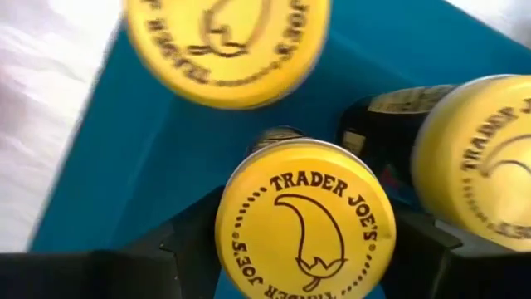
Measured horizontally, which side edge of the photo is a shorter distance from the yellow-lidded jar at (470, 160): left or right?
right
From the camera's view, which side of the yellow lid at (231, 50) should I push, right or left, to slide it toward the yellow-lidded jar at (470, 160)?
left
